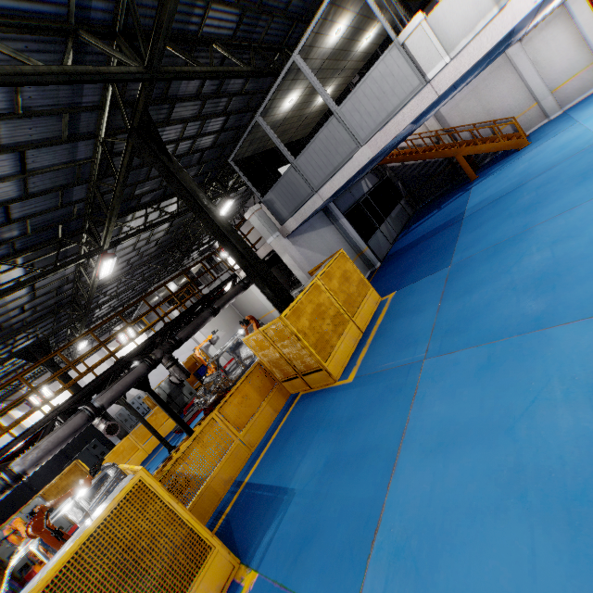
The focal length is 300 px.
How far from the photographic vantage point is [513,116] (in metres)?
14.8

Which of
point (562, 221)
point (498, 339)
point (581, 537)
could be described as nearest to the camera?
point (581, 537)

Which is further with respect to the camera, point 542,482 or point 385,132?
point 385,132

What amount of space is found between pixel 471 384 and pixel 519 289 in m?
2.37

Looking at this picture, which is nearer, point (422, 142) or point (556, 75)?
point (556, 75)

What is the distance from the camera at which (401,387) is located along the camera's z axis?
5605 mm

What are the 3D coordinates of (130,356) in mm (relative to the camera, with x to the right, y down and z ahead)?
(-5570, 2001, 9930)

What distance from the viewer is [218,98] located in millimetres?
10820

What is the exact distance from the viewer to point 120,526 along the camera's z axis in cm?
414

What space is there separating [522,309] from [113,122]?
10.8 meters

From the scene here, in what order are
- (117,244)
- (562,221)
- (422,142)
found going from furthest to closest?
(422,142) → (117,244) → (562,221)

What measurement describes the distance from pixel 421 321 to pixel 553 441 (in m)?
4.13

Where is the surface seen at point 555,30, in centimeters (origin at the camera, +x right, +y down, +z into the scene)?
(1131, -1163, 1295)

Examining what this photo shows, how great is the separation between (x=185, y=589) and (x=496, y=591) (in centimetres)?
413

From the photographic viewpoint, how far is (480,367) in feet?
15.3

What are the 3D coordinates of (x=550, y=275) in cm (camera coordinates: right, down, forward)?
(453, -37, 528)

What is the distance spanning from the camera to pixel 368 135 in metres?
8.04

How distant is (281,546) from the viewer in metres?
4.51

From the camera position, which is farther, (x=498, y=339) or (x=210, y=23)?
(x=210, y=23)

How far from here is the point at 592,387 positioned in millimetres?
3301

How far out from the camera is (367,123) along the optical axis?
7895mm

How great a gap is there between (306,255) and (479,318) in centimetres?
730

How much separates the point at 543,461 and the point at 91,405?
1003cm
